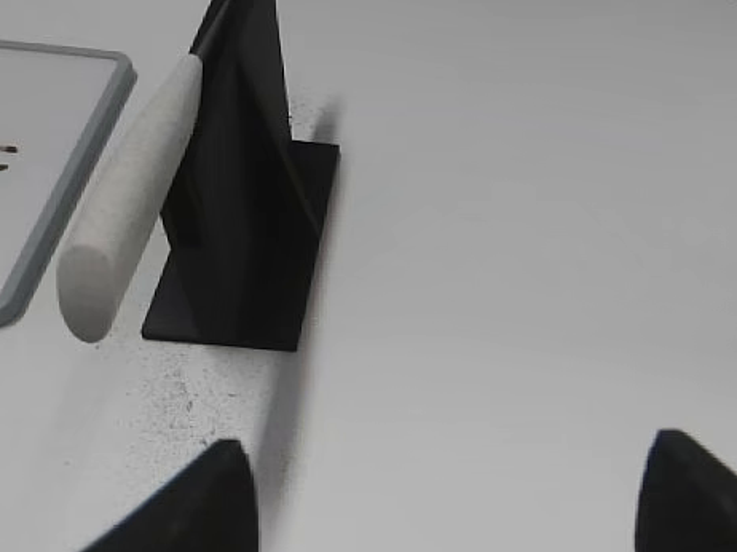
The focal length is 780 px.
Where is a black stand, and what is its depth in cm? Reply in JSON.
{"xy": [243, 214], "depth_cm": 37.9}
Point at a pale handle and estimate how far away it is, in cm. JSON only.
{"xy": [112, 228], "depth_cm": 24.5}
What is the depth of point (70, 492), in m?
0.346
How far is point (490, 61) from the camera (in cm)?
55.3
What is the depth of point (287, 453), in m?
0.365
